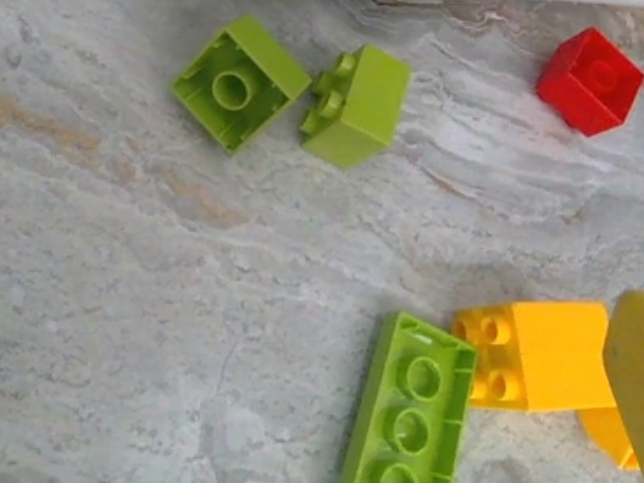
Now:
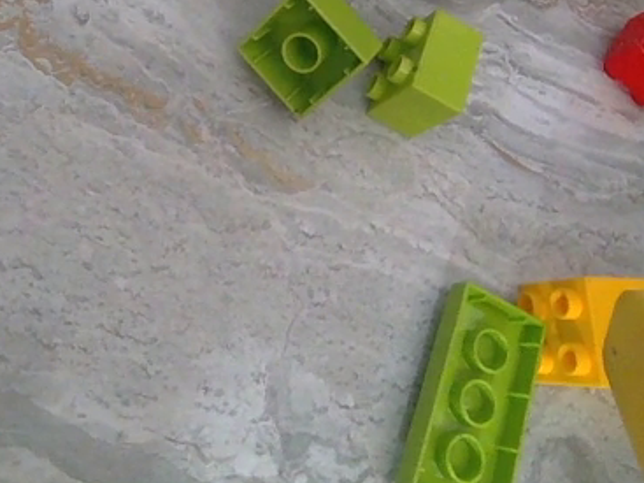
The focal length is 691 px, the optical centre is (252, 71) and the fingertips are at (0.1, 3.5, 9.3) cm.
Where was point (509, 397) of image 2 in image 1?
[443, 424]
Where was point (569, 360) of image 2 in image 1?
[499, 386]
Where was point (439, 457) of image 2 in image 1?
out of view
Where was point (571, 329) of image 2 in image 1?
[501, 354]
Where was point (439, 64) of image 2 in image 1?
[367, 97]
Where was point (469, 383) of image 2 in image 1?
[403, 411]
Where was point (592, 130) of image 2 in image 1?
[525, 154]
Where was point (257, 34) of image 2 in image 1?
[187, 73]
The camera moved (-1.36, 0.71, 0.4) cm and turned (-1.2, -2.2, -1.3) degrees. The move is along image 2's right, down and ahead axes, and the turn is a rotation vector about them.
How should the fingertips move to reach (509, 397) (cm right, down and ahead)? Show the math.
Same point in image 1: (443, 424)
Lens distortion: small
Corrected for the turn = (443, 424) rotated by (1.2, 2.2, 1.3) degrees = (462, 414)
Parallax in x = 462 - 509 = -47 px
Pixels from centre = 462 - 252 = 210 px
Depth = (focal length * move right - pixels from centre * move ahead) / parallax = (691 * (-1.36) - 210 * 0.4) / (-47) = (-939.76 - 84) / (-47) = -1023.76 / (-47) = 21.8 cm
Right of the camera ≈ 8.2 cm
Down from the camera ≈ 10.4 cm
Offset = (right, down, depth) - fingertips = (8.2, 10.4, 21.8) - (0.1, 3.5, 9.3) = (8.1, 6.9, 12.5) cm
Is that point where the fingertips would close? no
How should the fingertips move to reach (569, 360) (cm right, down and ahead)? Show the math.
Same point in image 1: (499, 386)
Lens distortion: small
Corrected for the turn = (499, 386) rotated by (1.2, 2.2, 1.3) degrees = (520, 379)
Parallax in x = 520 - 569 = -49 px
Pixels from centre = 520 - 252 = 268 px
Depth = (focal length * move right - pixels from centre * move ahead) / parallax = (691 * (-1.36) - 268 * 0.4) / (-49) = (-939.76 - 107.2) / (-49) = -1046.96 / (-49) = 21.4 cm
Right of the camera ≈ 9.9 cm
Down from the camera ≈ 9.1 cm
Offset = (right, down, depth) - fingertips = (9.9, 9.1, 21.4) - (0.1, 3.5, 9.3) = (9.8, 5.6, 12.1) cm
Is that point where the fingertips would close? no
